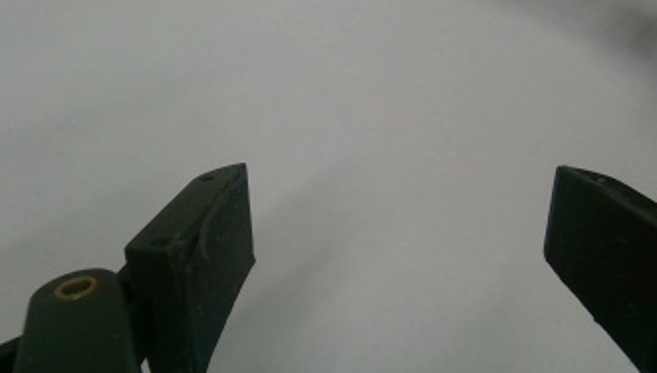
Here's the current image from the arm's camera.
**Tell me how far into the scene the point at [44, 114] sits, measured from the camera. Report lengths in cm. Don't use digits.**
Seventeen centimetres.

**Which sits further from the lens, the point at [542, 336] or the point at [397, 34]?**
The point at [397, 34].

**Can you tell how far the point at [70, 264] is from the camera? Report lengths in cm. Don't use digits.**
Fourteen centimetres.

